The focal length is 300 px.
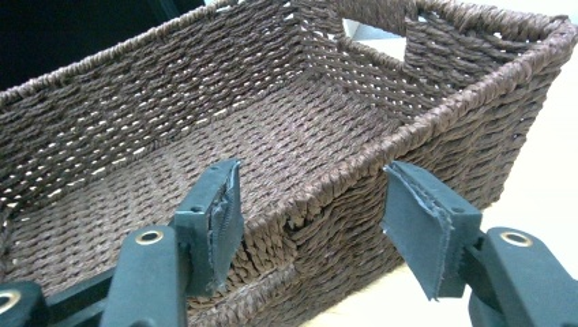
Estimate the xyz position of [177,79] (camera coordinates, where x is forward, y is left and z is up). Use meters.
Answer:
(0.320, 0.120, 0.090)

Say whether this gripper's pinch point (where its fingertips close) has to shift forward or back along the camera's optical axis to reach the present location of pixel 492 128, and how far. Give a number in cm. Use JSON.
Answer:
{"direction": "forward", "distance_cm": 5.2}

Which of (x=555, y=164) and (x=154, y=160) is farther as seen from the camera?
(x=154, y=160)

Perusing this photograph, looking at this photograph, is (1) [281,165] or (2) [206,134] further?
(2) [206,134]

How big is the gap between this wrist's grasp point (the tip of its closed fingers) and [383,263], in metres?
0.106

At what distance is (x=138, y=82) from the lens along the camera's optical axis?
12.00 inches

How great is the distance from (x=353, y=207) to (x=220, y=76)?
25.2cm

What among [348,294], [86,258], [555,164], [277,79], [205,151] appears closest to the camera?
[348,294]

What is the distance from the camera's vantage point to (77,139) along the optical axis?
1.001 ft

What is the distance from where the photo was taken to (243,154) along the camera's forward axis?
29.8 cm

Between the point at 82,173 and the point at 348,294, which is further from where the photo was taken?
the point at 82,173

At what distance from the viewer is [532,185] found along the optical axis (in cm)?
20.7

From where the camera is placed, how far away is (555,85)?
0.867ft

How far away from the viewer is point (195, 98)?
336 mm

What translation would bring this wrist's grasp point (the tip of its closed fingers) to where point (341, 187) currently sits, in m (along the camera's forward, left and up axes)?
(0.022, -0.015, -0.004)

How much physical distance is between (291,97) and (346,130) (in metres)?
0.090

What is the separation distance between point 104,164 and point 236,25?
0.689 ft

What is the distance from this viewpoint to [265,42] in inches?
13.40

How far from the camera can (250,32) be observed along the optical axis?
328 mm

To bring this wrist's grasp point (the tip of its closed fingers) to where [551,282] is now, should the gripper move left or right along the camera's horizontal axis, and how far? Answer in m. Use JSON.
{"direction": "right", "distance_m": 0.040}

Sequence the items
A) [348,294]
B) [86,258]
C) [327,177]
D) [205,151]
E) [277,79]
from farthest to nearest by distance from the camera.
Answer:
[277,79] > [205,151] > [86,258] > [348,294] > [327,177]

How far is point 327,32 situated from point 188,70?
157mm

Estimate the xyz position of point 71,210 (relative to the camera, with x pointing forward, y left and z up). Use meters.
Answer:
(0.302, 0.223, -0.049)

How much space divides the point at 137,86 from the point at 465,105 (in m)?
0.297

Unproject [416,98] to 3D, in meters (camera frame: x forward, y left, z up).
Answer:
(0.261, -0.113, 0.057)

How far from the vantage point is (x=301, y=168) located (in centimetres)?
26.7
